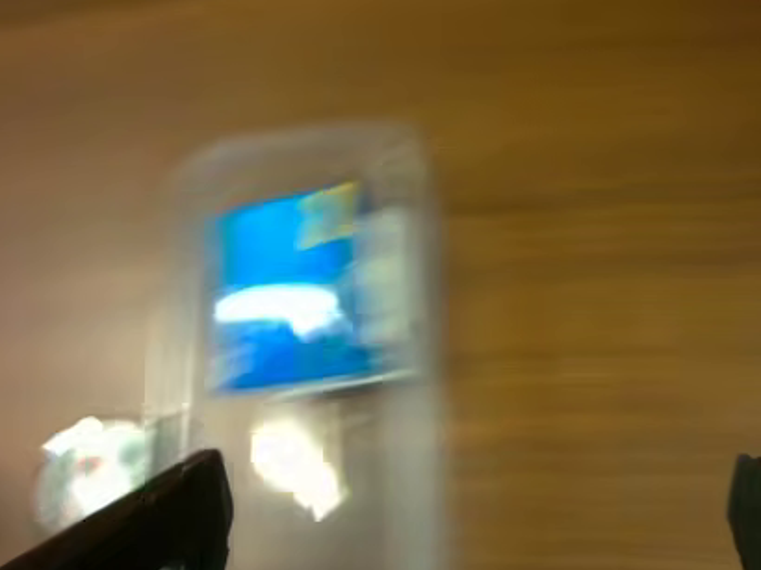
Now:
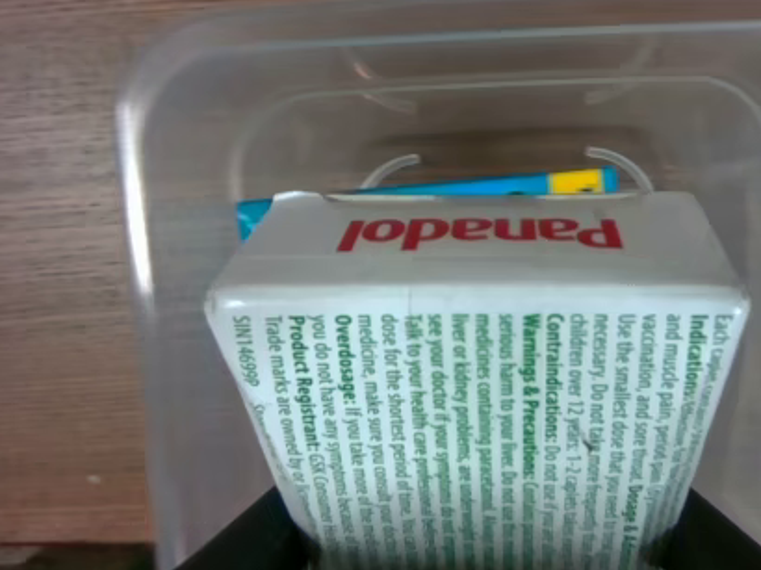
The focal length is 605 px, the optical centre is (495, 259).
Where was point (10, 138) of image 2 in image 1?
[131, 233]
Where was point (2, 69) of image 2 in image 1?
[134, 205]
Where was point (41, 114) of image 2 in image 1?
[146, 222]
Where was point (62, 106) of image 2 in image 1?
[155, 218]
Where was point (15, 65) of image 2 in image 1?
[140, 203]
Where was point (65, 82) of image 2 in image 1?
[158, 208]
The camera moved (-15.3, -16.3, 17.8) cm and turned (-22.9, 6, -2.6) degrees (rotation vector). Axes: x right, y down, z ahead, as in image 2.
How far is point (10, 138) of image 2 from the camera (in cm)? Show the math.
Same point in image 1: (131, 233)
Lens distortion: small
Without the rotation = (131, 233) rotated by (22.9, -6, 2.6) degrees = (-5, -64)
Parallax in y = -64 − 138 = -202 px
Pixels from centre = -64 − 259 = -323 px
Depth = (focal length × move down − pixels from centre × move ahead) ÷ parallax = (605 × (-16.3) − (-323) × 17.8) ÷ (-202) = (-9861.5 − (-5749.4)) ÷ (-202) = -4112.1 ÷ (-202) = 20.4 cm
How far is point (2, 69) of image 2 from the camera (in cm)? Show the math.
Same point in image 1: (134, 205)
Lens distortion: small
Without the rotation = (134, 205) rotated by (22.9, -6, 2.6) degrees = (-9, -102)
Parallax in y = -102 − 69 = -171 px
Pixels from centre = -102 − 259 = -361 px
Depth = (focal length × move down − pixels from centre × move ahead) ÷ parallax = (605 × (-16.3) − (-361) × 17.8) ÷ (-171) = (-9861.5 − (-6425.8)) ÷ (-171) = -3435.7 ÷ (-171) = 20.1 cm
